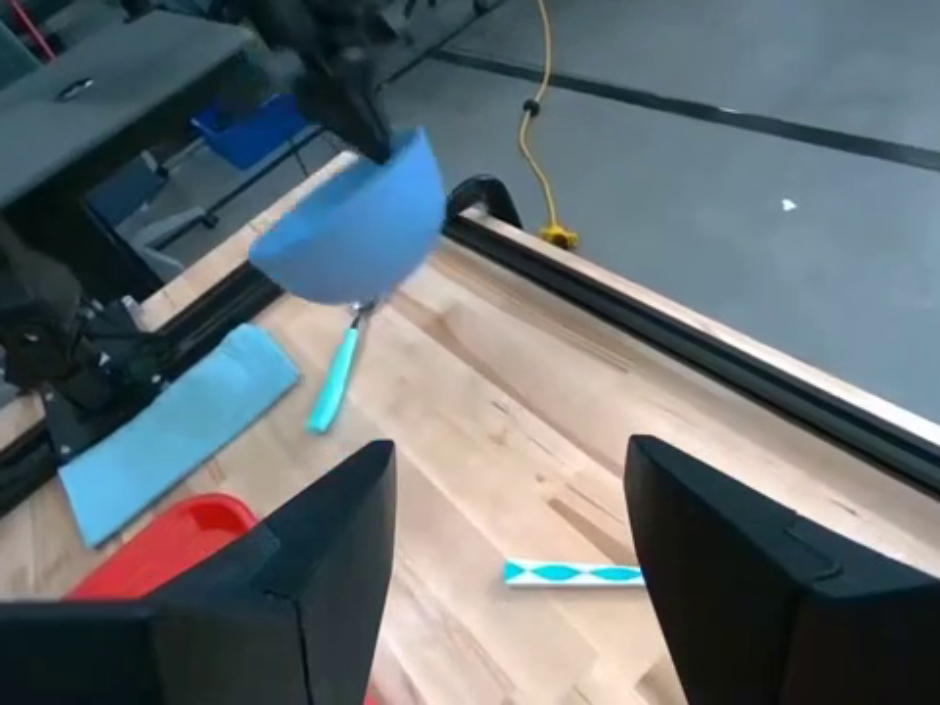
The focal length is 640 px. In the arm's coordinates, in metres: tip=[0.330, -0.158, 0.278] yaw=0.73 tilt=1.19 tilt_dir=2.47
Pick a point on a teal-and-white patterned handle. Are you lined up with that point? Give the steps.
Teal-and-white patterned handle: at (525, 574)
Going straight down, the gripper lands: below the picture
Gap right in the picture ≈ -0.073 m
Gap up in the picture ≈ 0.118 m
Picture right, in the arm's axes = (cos(yaw), sin(yaw)) = (cos(0.73), sin(0.73)) = (0.745, 0.667)
Picture up, in the arm's axes = (-sin(yaw), cos(yaw)) = (-0.667, 0.745)
Move = gap right · picture right + gap up · picture up = -0.073 · (0.745, 0.667) + 0.118 · (-0.667, 0.745) = (-0.133, 0.039) m
Target = tip + move = (0.330, -0.158) + (-0.133, 0.039) = (0.197, -0.119) m
Length of the move = √((-0.133)² + 0.039²) = 0.139 m
Lined up (within 0.02 m)? 0.139 ≥ 0.02, so no
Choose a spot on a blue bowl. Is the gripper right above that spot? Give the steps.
Blue bowl: at (351, 241)
Going straight down, the gripper lands: below the picture
Gap right in the picture ≈ -0.116 m
Gap up in the picture ≈ 0.259 m
Picture right, in the arm's axes = (cos(yaw), sin(yaw)) = (cos(0.73), sin(0.73)) = (0.745, 0.667)
Picture up, in the arm's axes = (-sin(yaw), cos(yaw)) = (-0.667, 0.745)
Move = gap right · picture right + gap up · picture up = -0.116 · (0.745, 0.667) + 0.259 · (-0.667, 0.745) = (-0.259, 0.116) m
Target = tip + move = (0.330, -0.158) + (-0.259, 0.116) = (0.071, -0.042) m
Length of the move = √((-0.259)² + 0.116²) = 0.284 m
Lined up (within 0.02 m)? 0.284 ≥ 0.02, so no
